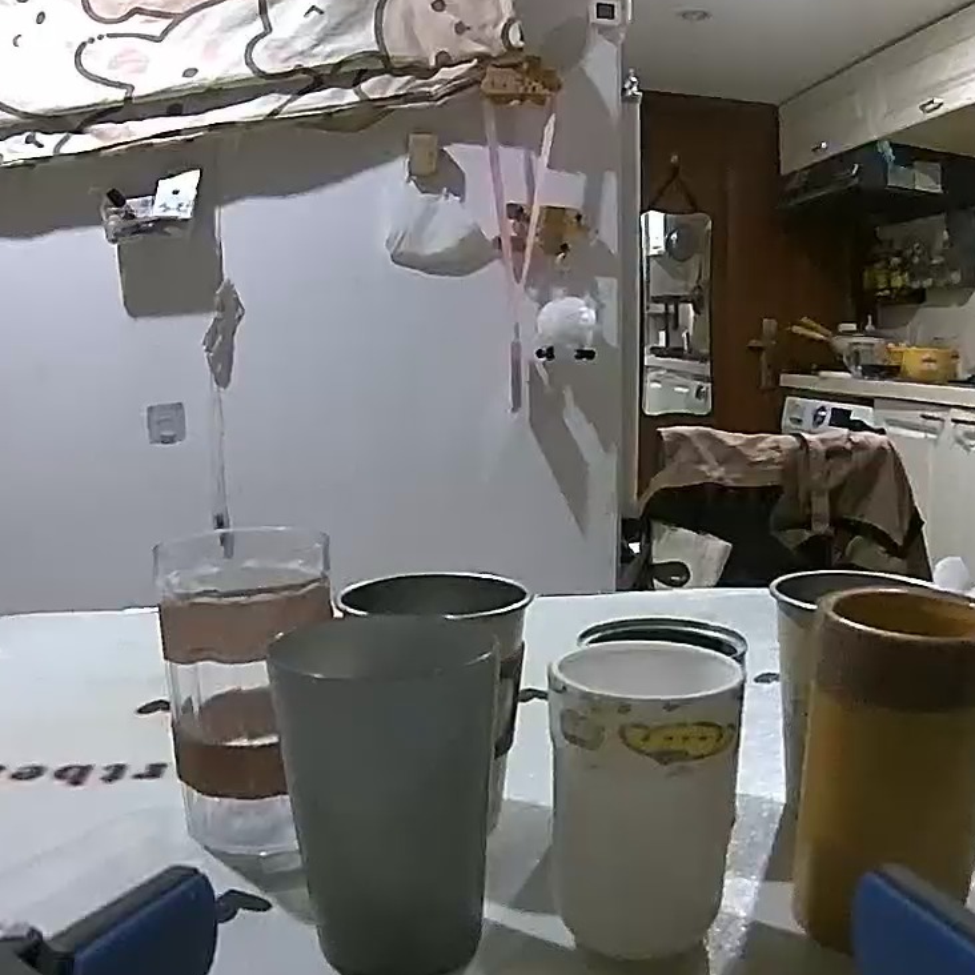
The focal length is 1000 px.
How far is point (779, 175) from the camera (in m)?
3.33
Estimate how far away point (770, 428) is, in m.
3.48
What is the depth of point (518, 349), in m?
1.37
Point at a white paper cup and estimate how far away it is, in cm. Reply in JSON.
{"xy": [644, 717], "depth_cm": 29.8}
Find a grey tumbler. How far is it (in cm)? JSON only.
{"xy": [385, 705], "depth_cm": 29.3}
